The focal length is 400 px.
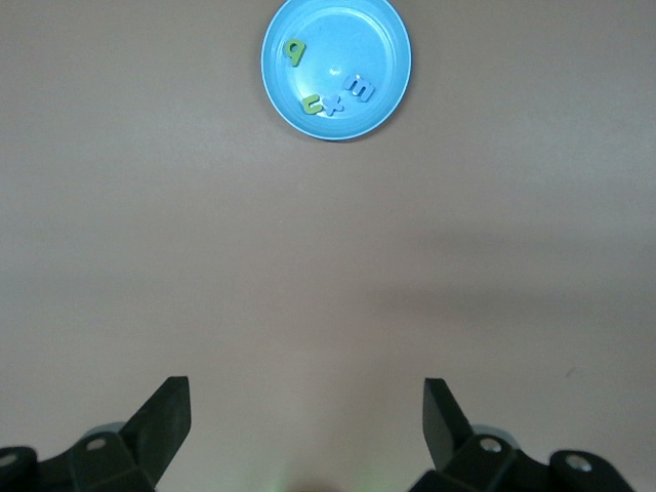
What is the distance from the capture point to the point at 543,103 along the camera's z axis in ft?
1.783

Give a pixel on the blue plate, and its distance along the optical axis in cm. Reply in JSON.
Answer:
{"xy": [338, 35], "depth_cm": 53.8}

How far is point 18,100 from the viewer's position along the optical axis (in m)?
0.580

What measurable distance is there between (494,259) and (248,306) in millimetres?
378

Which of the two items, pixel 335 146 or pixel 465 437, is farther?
pixel 335 146

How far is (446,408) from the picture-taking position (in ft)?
0.410

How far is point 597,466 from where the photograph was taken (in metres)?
0.093

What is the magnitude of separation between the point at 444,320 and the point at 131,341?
0.498 m

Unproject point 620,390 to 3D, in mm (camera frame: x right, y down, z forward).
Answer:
(449, 216, 610)

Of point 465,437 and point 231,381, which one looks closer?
point 465,437

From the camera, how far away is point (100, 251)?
61.4 cm

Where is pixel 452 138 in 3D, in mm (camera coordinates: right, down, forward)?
(171, -157, 558)

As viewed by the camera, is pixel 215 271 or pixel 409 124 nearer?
pixel 409 124

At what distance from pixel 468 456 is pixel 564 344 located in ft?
1.978

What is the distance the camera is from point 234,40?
1.804 ft

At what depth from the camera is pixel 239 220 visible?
1.950 ft

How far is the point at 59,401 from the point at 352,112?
670 millimetres

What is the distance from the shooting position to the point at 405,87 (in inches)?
20.72
